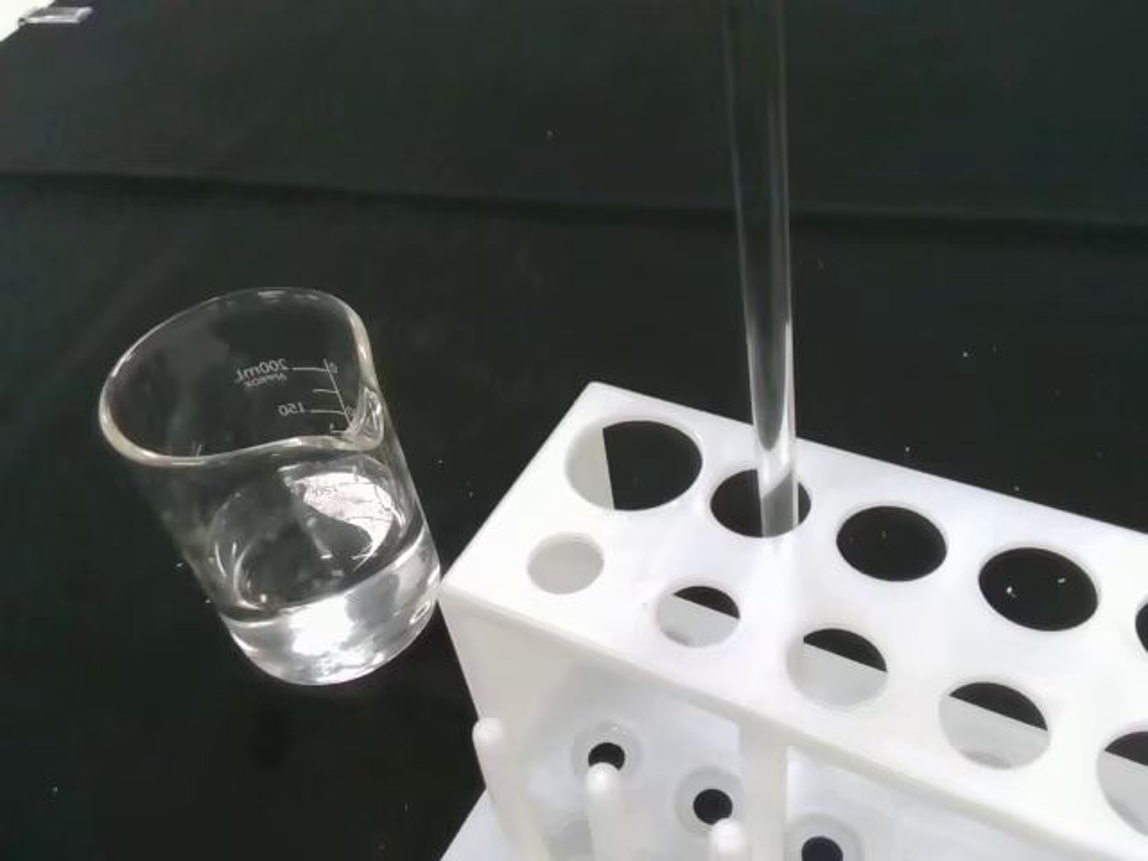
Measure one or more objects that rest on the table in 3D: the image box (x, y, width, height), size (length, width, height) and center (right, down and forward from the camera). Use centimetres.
1. glass beaker: [99, 289, 340, 394]; [6.6, 6.5, 10.0]; [-7.8, 2.0, 31.1] cm

